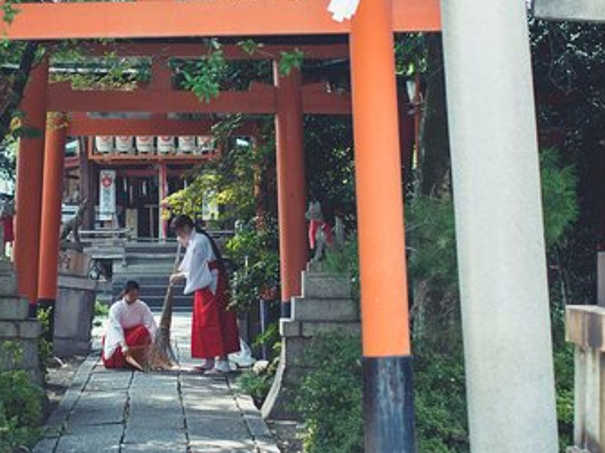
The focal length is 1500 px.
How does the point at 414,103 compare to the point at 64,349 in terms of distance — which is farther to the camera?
the point at 64,349

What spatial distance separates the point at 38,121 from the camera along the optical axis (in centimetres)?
1473

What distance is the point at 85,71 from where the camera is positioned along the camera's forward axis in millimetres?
19754

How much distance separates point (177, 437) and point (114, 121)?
24.9 feet

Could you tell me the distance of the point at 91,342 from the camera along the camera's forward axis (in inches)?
786

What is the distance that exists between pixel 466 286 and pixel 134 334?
8.91m

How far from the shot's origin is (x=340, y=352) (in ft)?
34.7

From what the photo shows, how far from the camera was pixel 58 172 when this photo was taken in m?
17.3

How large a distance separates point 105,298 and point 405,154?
1401 centimetres

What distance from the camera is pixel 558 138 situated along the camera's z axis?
14.0 meters

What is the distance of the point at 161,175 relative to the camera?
115 feet

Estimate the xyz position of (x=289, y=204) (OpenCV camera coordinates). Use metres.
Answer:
(-0.13, -0.22, 14.95)

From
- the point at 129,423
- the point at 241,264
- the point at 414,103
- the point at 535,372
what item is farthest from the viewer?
the point at 241,264

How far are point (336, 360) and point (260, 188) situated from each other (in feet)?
22.9

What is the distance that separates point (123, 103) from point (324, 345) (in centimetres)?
489

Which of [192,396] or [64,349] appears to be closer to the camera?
[192,396]

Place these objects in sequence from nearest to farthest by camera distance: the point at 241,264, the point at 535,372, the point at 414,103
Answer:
the point at 535,372
the point at 414,103
the point at 241,264

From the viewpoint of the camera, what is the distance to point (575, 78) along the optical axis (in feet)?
46.6

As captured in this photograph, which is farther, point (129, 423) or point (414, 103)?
point (414, 103)

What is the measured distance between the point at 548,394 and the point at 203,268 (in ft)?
27.2

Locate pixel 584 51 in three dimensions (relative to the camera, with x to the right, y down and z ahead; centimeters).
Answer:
(258, -161, 1399)

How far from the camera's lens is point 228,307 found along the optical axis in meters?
17.1

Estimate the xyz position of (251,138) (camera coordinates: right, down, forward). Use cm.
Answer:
(-62, -108, 1834)
